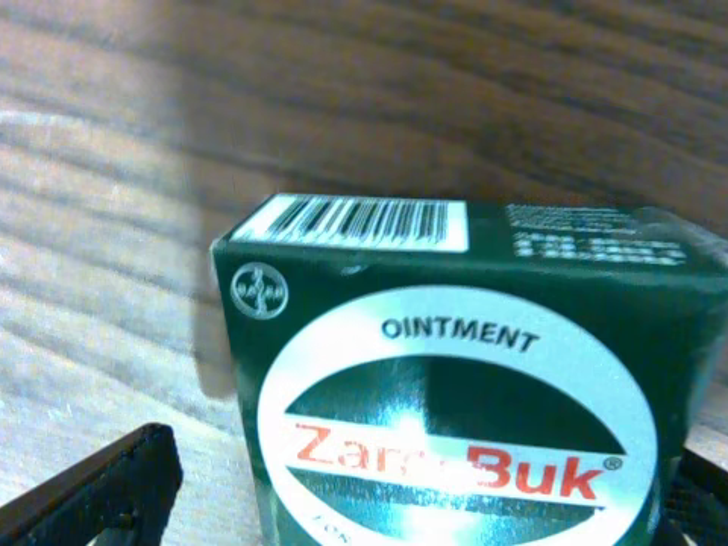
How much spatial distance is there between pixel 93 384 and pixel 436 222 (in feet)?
0.302

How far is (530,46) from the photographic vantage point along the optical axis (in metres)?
0.069

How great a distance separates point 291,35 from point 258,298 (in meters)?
0.041

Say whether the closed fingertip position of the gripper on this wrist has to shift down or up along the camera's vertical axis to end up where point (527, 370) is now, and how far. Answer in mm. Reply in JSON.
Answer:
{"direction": "up", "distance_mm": 22}

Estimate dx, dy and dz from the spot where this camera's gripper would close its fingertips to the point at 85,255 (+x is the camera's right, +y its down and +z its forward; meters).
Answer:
(-0.058, -0.037, 0.004)

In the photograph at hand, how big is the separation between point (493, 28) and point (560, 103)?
0.048 ft

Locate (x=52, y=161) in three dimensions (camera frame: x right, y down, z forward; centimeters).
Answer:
(-5.7, -2.0, 9.2)

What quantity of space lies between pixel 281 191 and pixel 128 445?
49mm

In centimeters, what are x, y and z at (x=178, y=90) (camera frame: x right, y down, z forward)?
(-3.1, -3.0, 8.2)

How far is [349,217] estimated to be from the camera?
0.231 feet

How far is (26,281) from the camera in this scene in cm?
10.5

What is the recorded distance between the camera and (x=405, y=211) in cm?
7.4

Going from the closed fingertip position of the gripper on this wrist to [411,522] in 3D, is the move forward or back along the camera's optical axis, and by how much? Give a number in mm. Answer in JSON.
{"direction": "back", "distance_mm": 22}

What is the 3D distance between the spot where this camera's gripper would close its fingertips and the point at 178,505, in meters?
0.066

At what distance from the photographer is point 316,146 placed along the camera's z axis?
8.1 cm

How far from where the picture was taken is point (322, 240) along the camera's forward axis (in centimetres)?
6.2

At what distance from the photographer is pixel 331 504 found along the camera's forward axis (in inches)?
2.94

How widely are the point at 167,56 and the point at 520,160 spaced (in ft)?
0.193

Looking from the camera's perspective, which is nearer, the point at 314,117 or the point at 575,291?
the point at 575,291

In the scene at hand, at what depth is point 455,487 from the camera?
0.226 ft

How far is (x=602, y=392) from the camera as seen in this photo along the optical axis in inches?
2.33

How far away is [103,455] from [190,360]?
0.099 feet

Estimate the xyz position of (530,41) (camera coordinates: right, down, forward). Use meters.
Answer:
(0.024, -0.033, 0.069)

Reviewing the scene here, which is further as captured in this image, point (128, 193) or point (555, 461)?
point (128, 193)
